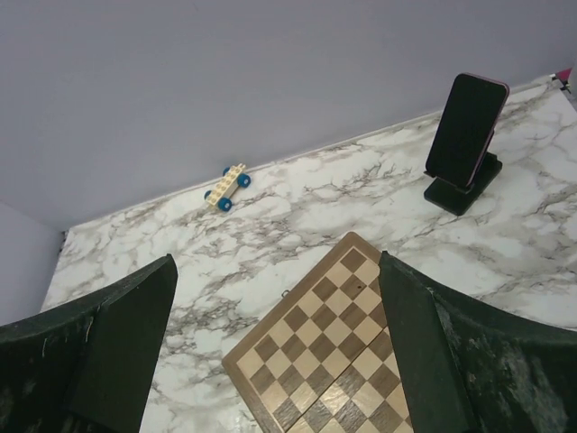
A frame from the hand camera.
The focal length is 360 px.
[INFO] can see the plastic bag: false
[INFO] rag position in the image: not in frame
[INFO] small black phone stand pixel: column 469, row 189
